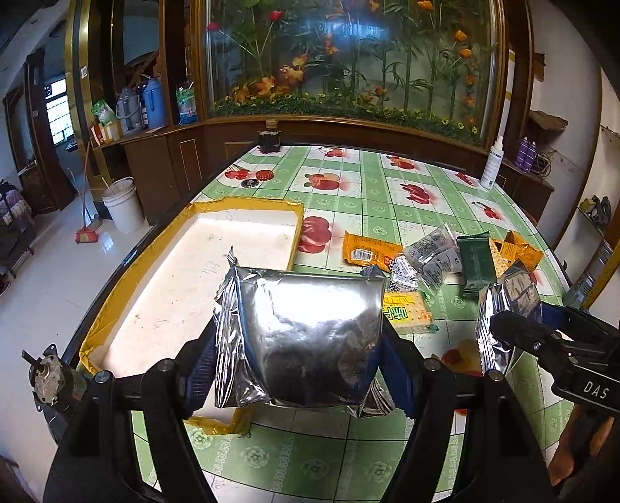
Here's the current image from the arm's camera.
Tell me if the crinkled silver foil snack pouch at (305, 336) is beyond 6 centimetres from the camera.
Yes.
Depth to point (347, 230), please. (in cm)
About 35.5 centimetres.
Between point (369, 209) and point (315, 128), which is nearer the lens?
Point (369, 209).
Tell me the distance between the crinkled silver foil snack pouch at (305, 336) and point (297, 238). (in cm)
About 18.4 centimetres.
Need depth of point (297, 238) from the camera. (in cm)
About 27.0 centimetres.
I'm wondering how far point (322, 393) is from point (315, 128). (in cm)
About 132.9 centimetres.
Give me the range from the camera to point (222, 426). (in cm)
About 11.9 centimetres.
